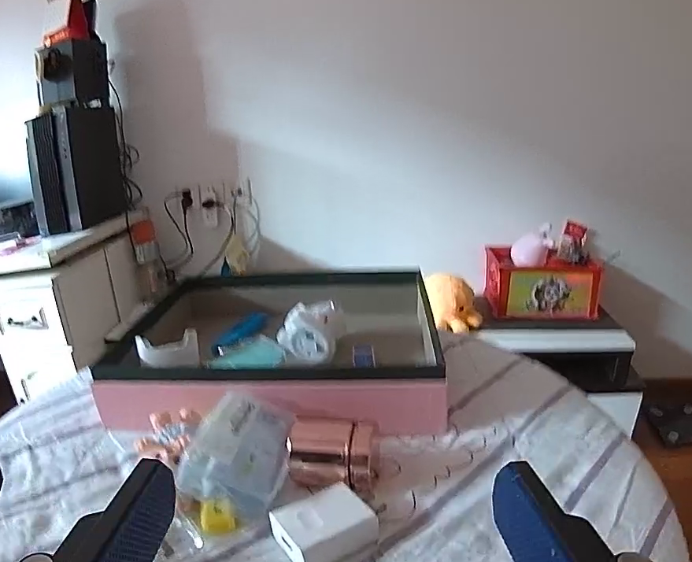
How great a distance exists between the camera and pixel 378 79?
136.1cm

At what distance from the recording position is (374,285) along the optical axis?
0.547 metres

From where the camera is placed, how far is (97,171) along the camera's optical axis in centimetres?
127.6

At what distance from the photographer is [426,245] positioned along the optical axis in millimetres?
1487

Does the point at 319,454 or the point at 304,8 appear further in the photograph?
the point at 304,8

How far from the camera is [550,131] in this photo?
1354mm

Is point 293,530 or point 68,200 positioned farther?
point 68,200

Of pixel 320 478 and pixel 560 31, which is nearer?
pixel 320 478

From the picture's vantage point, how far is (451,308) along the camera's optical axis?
1.235 m

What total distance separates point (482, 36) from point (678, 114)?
0.708 meters

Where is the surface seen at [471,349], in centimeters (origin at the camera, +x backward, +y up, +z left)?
(-46.2, -6.6, -12.4)

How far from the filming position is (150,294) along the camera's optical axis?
1.463 metres

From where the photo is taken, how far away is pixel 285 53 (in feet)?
4.452

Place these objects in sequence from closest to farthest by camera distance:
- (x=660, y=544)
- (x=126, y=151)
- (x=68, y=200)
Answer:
(x=660, y=544) < (x=68, y=200) < (x=126, y=151)

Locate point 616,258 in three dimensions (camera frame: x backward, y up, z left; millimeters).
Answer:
(-1434, 97, -895)

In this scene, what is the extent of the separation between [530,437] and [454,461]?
0.065m

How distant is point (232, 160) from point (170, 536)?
1347 millimetres

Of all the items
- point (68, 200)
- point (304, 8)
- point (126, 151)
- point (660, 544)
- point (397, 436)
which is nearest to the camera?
point (660, 544)

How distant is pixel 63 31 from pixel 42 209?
1.776 ft

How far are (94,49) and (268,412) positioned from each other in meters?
1.399

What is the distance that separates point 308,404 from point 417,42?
129.5cm

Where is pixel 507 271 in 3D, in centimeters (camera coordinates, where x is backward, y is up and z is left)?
(-127.9, 3.4, -43.9)

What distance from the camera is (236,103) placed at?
140.9cm
